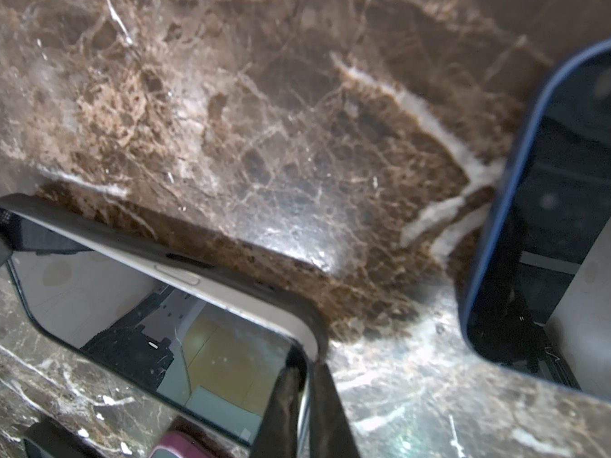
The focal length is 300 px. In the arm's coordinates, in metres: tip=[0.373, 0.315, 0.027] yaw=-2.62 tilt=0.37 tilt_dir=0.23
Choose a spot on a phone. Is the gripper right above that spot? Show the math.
Phone: pixel (599, 304)
Going straight down, the gripper lands at: (317, 342)
Offset right in the image ≈ 0.066 m
Offset up in the image ≈ 0.039 m
Image right, in the arm's axes = (cos(yaw), sin(yaw)) = (cos(-2.62), sin(-2.62)) = (-0.867, -0.498)
Image up, in the arm's axes = (-sin(yaw), cos(yaw)) = (0.498, -0.867)
Move = offset right * image right + offset up * image up = 0.066 * (-0.867, -0.498) + 0.039 * (0.498, -0.867) = (-0.038, -0.067) m
Target = tip + move = (0.373, 0.315) + (-0.038, -0.067) = (0.335, 0.248) m
Length of the move = sqrt((-0.038)^2 + (-0.067)^2) = 0.077 m
Lined up (within 0.02 m)? 0.077 >= 0.02, so no
